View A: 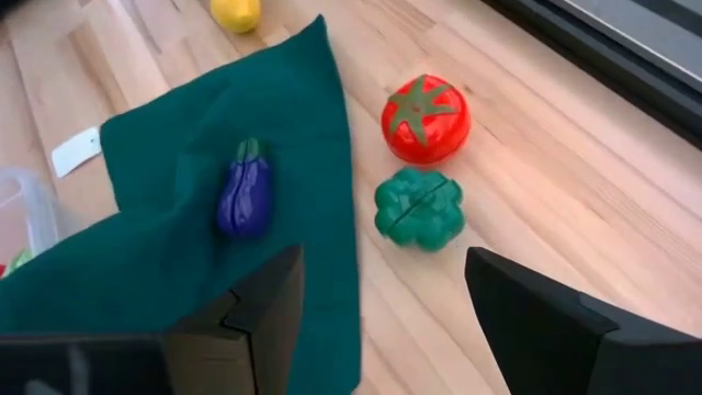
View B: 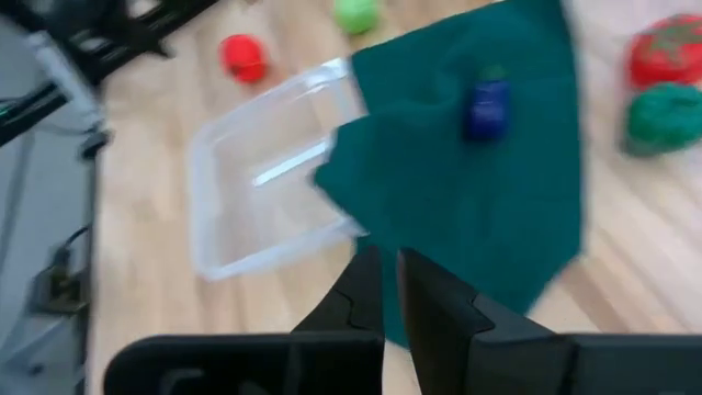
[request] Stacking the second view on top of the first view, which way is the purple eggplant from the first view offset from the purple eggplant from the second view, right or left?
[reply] Left.
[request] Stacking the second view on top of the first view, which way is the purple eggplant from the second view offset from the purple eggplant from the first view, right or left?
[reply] Right.
